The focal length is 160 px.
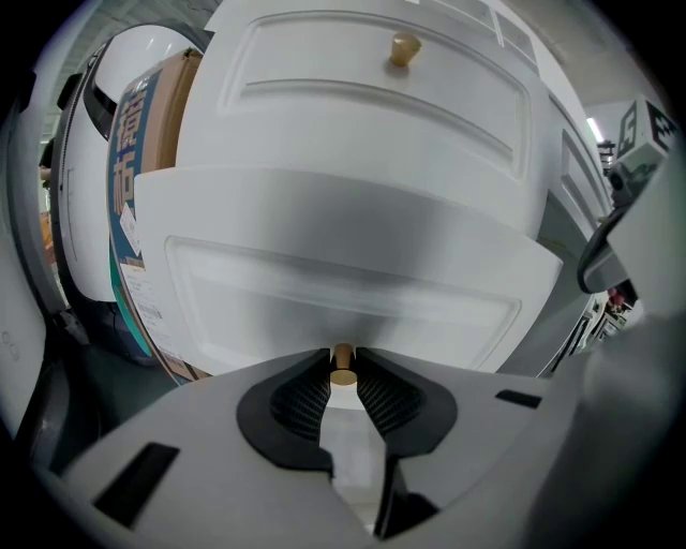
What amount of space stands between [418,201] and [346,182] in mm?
57

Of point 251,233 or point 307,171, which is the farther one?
point 251,233

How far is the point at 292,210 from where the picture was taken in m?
0.123

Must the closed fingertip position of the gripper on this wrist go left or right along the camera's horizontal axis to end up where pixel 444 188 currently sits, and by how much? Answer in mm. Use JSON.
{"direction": "right", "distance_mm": 70}

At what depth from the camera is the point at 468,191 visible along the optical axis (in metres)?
0.103

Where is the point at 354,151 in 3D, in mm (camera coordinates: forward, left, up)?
(98, -8, 84)

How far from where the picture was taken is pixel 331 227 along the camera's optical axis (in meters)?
0.128

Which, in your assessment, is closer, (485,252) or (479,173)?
(479,173)

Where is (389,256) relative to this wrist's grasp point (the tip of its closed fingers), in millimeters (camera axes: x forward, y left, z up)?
(25, -32, 67)

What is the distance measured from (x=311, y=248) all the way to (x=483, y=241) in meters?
0.161

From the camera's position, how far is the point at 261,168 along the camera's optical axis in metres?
0.105

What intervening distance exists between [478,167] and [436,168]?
41 millimetres

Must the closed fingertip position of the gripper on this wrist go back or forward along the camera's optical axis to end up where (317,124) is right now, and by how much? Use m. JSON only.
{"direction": "back", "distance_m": 0.019}

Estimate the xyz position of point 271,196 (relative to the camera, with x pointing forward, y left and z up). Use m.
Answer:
(0.118, 0.058, 0.061)

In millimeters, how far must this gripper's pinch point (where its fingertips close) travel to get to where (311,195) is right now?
118

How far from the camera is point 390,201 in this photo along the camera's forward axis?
0.116 m

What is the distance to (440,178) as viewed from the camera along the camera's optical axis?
3.99 inches

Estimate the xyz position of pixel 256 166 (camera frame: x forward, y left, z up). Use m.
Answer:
(0.104, 0.067, 0.082)

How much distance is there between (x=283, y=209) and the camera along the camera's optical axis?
4.84 inches

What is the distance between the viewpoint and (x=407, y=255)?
133mm

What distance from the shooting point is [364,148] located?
0.317 feet

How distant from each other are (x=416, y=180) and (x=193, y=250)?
0.218 meters

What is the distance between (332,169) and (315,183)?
17mm

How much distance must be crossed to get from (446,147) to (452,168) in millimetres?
17
